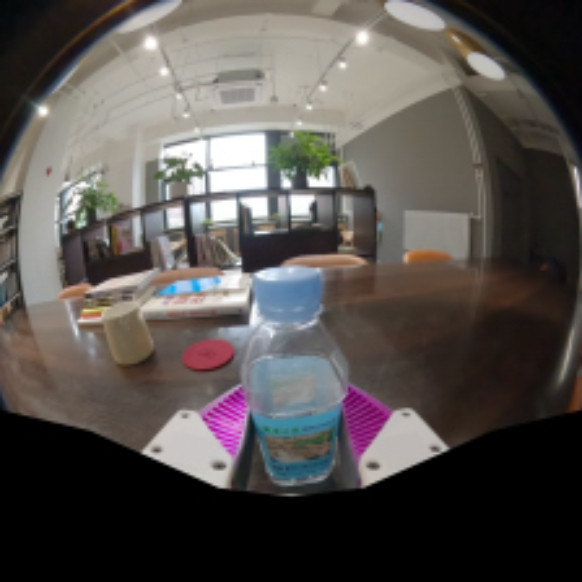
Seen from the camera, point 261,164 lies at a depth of 5.36 metres.
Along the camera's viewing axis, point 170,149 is 4.71 metres out.
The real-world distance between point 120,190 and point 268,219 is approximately 4.04 metres.
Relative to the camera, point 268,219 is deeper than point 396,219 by 1.45 metres.
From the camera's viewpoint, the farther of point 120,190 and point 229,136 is point 229,136.
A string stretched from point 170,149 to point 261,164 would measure 2.72 metres.
